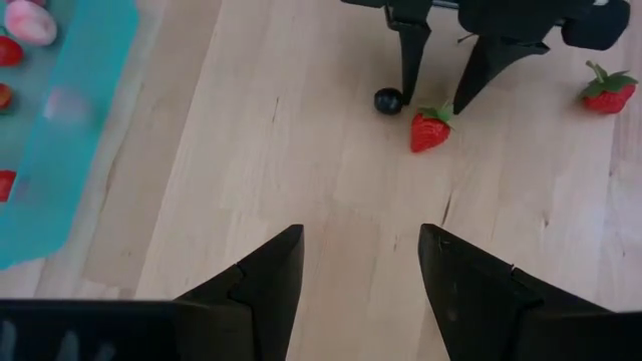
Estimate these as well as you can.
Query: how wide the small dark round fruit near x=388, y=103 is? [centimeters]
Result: 2
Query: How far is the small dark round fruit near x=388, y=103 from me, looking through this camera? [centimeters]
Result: 28
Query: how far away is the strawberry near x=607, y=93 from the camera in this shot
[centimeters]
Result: 27
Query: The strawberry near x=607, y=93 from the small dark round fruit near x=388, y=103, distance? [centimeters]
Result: 19
